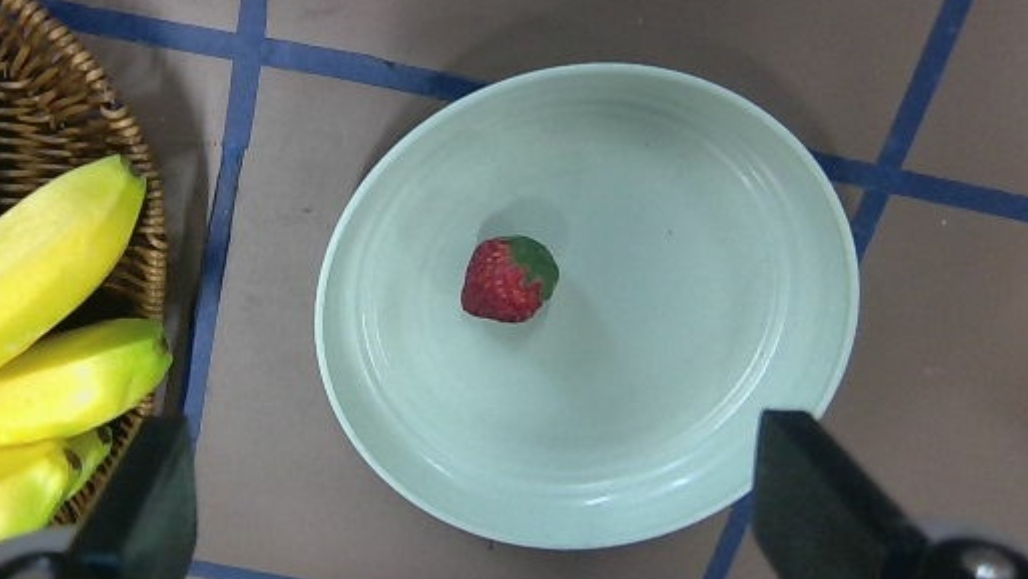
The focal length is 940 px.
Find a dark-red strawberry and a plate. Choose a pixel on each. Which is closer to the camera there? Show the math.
Dark-red strawberry: at (511, 275), depth ~ 32.7 cm
Plate: at (586, 425), depth ~ 37.5 cm
Depths: 32.7 < 37.5
Answer: dark-red strawberry
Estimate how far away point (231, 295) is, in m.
0.366
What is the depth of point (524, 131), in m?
0.330
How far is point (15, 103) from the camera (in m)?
0.333
